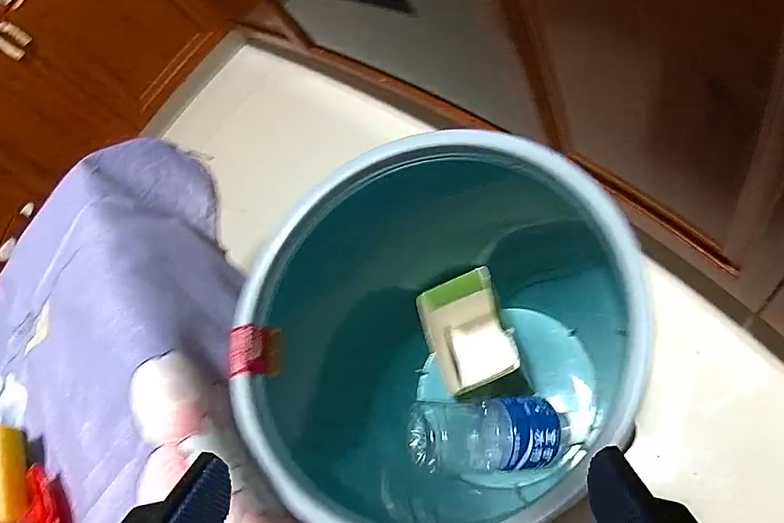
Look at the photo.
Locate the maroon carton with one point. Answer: I can't answer that: there isn't a maroon carton in the photo.
